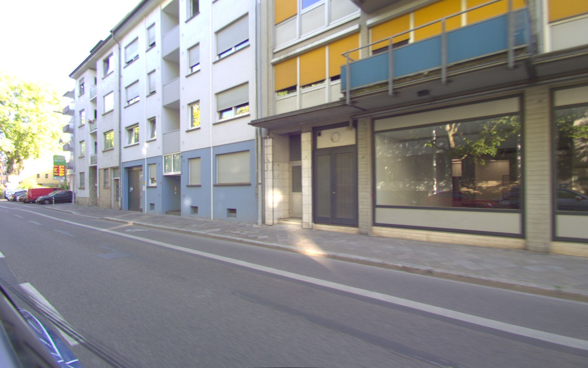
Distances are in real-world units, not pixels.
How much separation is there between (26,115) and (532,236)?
284 feet

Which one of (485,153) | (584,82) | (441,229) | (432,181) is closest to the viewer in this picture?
(584,82)

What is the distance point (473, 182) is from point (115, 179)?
81.8ft

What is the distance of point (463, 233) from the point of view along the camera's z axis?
737cm

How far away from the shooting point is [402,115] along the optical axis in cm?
837

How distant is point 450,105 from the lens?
25.2ft

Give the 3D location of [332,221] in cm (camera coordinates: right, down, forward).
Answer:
(138, 121, 981)

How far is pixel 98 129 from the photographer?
25476 millimetres

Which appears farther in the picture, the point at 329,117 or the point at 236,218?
the point at 236,218

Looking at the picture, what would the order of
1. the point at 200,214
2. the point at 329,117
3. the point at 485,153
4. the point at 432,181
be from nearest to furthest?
the point at 329,117 < the point at 432,181 < the point at 200,214 < the point at 485,153

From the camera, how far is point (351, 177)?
30.9ft

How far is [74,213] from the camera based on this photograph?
22.5 metres

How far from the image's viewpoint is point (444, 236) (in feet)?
25.1

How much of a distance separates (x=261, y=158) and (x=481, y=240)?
7474 mm

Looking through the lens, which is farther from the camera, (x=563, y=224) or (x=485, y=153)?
(x=485, y=153)

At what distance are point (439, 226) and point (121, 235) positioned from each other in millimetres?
10403

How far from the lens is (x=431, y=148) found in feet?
42.3

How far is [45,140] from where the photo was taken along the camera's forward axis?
6753 centimetres

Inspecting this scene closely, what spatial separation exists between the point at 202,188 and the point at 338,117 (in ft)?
26.6

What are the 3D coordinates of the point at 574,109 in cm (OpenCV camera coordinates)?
(605, -151, 648)

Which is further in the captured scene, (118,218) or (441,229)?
(118,218)

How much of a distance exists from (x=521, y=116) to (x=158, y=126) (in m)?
17.2

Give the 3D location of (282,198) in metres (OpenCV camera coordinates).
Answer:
(-0.28, 0.60, 11.88)
